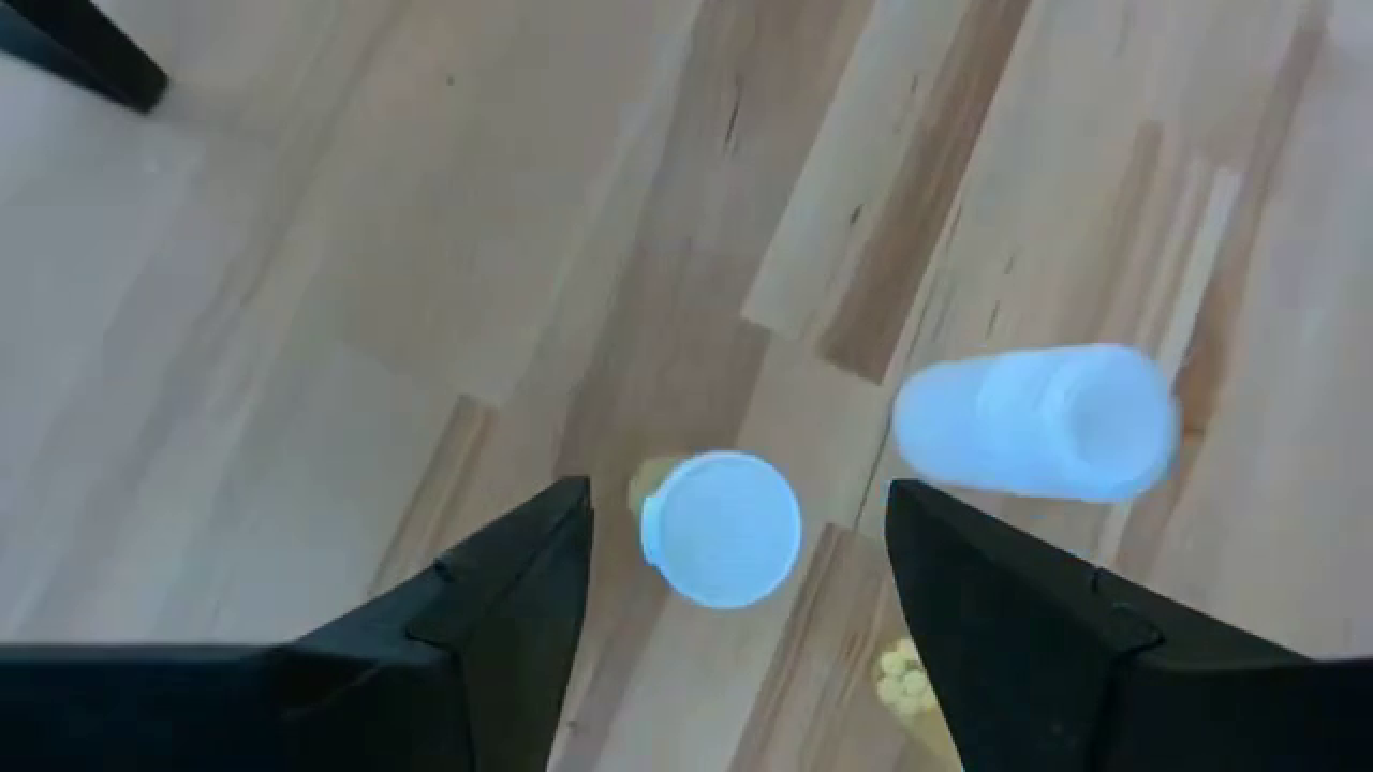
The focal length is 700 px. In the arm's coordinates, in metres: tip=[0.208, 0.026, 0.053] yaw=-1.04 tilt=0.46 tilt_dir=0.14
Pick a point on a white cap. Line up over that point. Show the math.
White cap: at (721, 511)
Spot straight below the gripper: (747, 510)
Gap right in the image ≈ -0.004 m
Gap up in the image ≈ 0.000 m
Image right, in the arm's axes = (cos(yaw), sin(yaw)) = (cos(-1.04), sin(-1.04)) = (0.506, -0.862)
Image up, in the arm's axes = (-sin(yaw), cos(yaw)) = (0.862, 0.506)
Move = gap right * image right + gap up * image up = -0.004 * (0.506, -0.862) + 0.000 * (0.862, 0.506) = (-0.002, 0.003) m
Target = tip + move = (0.208, 0.026) + (-0.002, 0.003) = (0.206, 0.029) m
Distance to move = sqrt((-0.002)^2 + 0.003^2) = 0.004 m
Lined up already (within 0.02 m)? 0.004 < 0.02, so yes
